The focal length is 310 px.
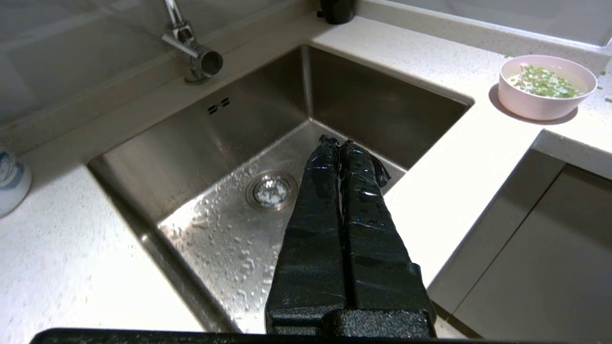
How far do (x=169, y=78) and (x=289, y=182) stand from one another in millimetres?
327

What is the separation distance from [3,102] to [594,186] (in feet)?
2.91

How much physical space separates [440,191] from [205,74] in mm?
430

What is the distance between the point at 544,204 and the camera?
0.52 meters

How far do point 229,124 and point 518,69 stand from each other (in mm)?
535

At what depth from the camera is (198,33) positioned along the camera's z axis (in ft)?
2.09

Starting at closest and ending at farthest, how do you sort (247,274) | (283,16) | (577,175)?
(577,175) → (247,274) → (283,16)

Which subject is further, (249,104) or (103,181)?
(249,104)

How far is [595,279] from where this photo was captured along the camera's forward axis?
0.54m

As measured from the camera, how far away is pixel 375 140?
28.33 inches

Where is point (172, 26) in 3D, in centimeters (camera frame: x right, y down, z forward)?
(-23.1, -25.7, 53.0)

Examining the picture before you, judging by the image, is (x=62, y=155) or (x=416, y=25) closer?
(x=62, y=155)

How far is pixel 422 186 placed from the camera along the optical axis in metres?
0.38

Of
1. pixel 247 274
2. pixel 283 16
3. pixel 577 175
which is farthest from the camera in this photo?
pixel 283 16

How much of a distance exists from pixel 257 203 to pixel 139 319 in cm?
38.0

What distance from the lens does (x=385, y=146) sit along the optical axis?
2.314 ft

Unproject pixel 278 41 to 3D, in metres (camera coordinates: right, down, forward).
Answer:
(-0.065, -0.308, 0.706)

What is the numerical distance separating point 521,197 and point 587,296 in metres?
0.24

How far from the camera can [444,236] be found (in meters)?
0.33

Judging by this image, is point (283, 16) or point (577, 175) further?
point (283, 16)

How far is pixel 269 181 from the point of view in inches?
28.04

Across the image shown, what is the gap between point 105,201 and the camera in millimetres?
431

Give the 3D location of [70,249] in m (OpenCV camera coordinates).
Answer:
(-0.290, 0.089, 0.376)
